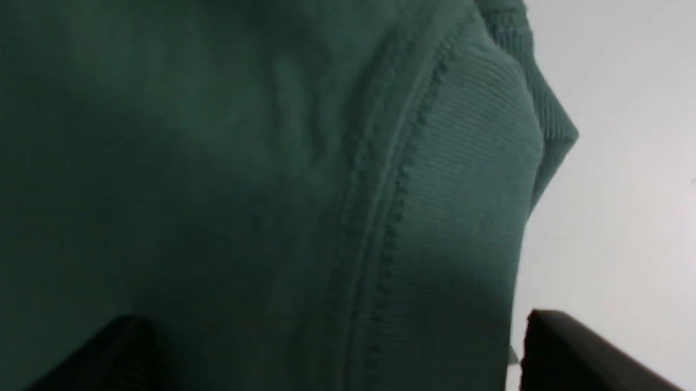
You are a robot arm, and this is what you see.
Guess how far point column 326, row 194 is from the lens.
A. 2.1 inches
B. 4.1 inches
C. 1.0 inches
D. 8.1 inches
B.
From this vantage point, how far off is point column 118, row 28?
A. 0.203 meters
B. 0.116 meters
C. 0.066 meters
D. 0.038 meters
B.
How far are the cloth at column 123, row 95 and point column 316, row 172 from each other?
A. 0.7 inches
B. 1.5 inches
B.
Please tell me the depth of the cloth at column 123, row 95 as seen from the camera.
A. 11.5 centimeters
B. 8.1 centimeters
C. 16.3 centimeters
A.
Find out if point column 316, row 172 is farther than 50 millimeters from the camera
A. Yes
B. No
A.
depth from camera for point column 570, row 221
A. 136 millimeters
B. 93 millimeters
A.
